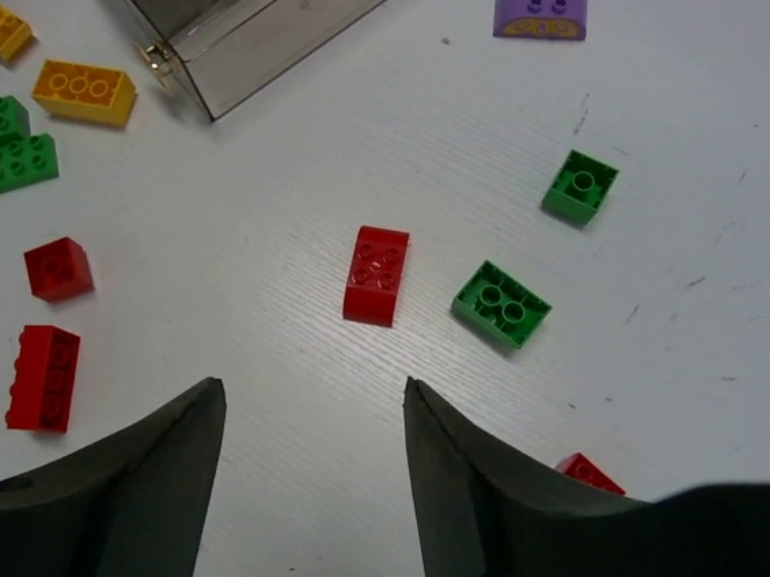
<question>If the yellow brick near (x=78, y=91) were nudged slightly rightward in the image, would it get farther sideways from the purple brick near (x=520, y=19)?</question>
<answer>no</answer>
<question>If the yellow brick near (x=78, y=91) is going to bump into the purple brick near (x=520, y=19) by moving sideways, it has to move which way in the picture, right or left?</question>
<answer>right</answer>
